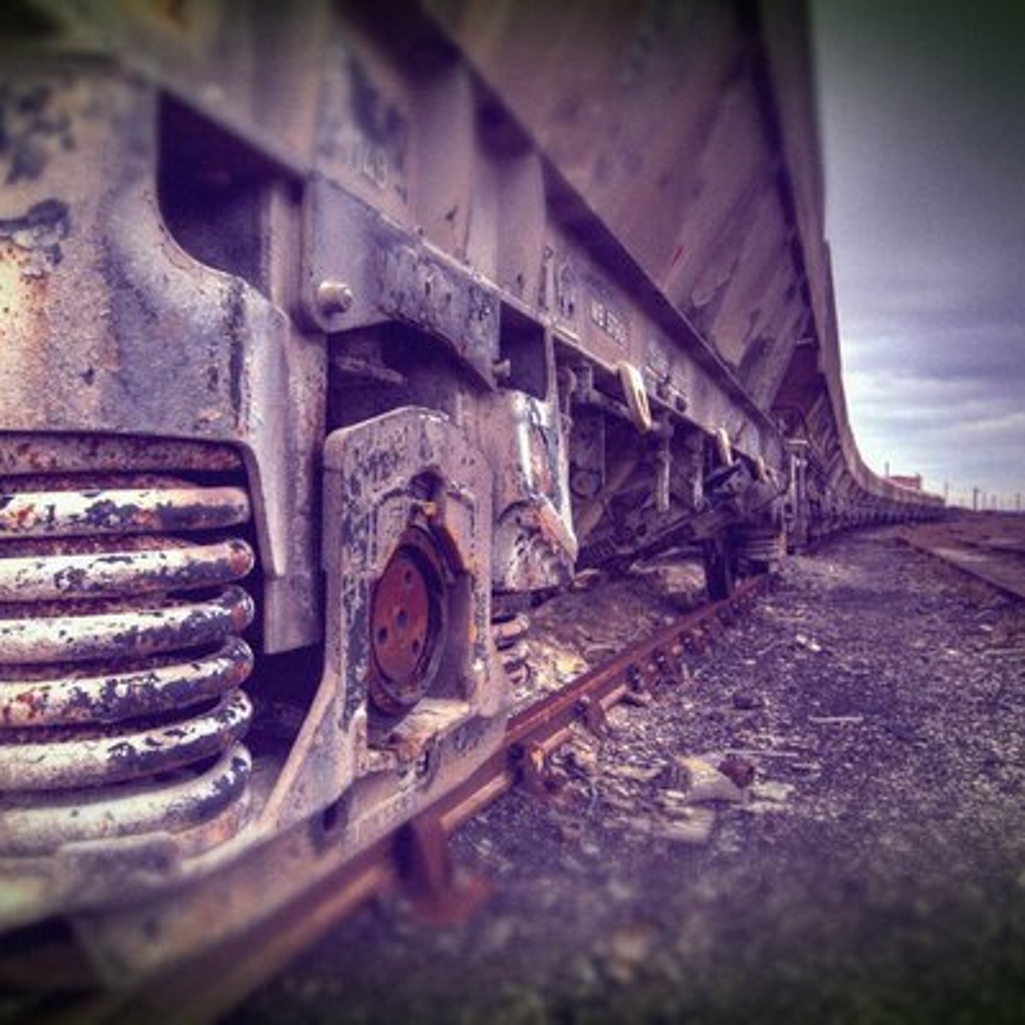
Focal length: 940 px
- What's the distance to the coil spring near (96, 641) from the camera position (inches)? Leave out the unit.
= 26.2
